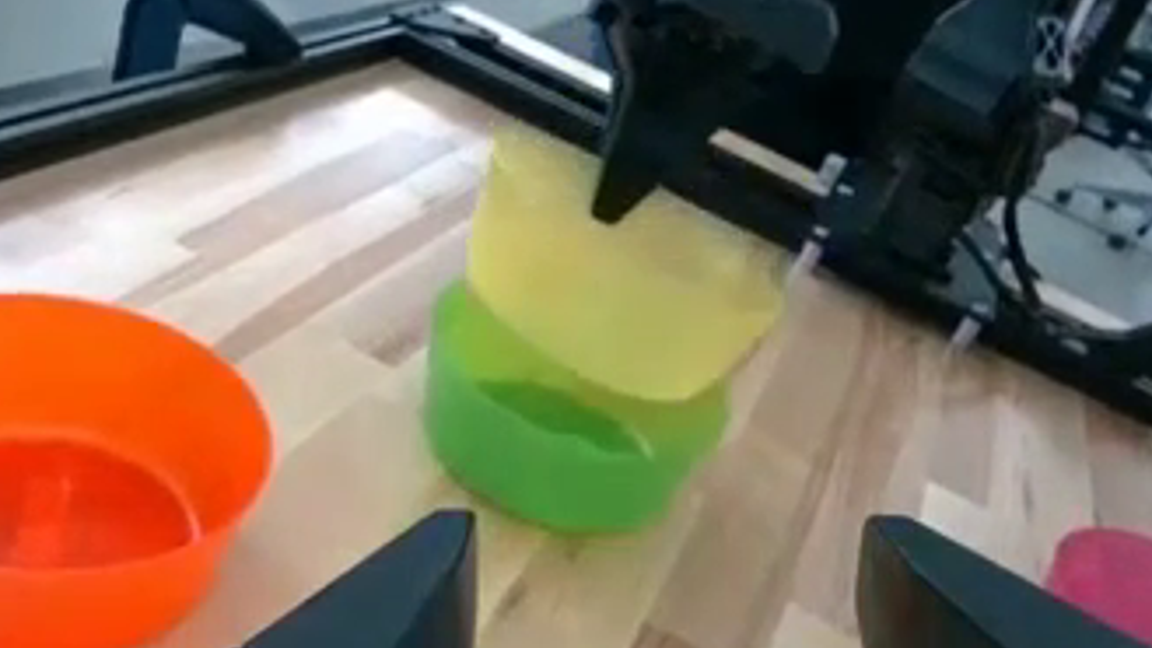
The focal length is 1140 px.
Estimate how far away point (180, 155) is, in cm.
54.5
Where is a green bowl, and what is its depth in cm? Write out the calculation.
Position in the image: (572, 453)
Endpoints: (428, 376), (686, 477)
Size in pixels = √((686 - 428)² + (477 - 376)²) = 277 px
True size ≈ 10.0 cm
Depth = focal length × true size / size in pixels = 1140 × 10.0 / 277 = 41.2 cm
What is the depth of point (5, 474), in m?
0.336
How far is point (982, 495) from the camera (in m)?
0.547
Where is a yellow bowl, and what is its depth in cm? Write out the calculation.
Position in the image: (635, 295)
Endpoints: (476, 211), (752, 349)
Size in pixels = √((752 - 476)² + (349 - 211)²) = 309 px
True size ≈ 10.7 cm
Depth = focal length × true size / size in pixels = 1140 × 10.7 / 309 = 39.5 cm
